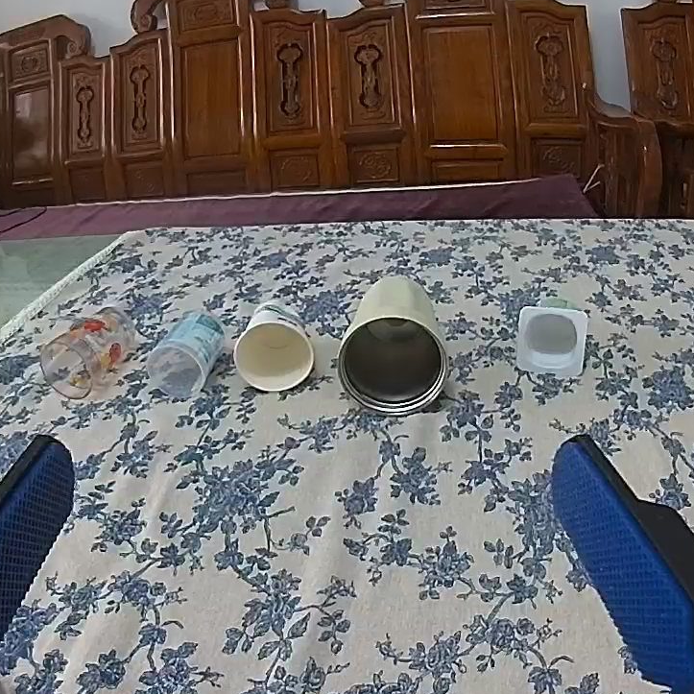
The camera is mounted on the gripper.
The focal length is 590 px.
(1) Suppose a light puff of air blows the cream metal-lined tumbler slightly toward the camera's right. Do the cream metal-lined tumbler and the small white square cup at (552,340) end up closer together or further apart?
Solution: closer together
(2) If the small white square cup at (552,340) and the white paper cup at (274,347) are sorted by x with reverse=True, which ends up last, the white paper cup at (274,347) or the small white square cup at (552,340)?
Solution: the white paper cup
(3) If I'm looking into the lens and want the cream metal-lined tumbler moved next to the white paper cup at (274,347), do I move it to my left or right?
Solution: right
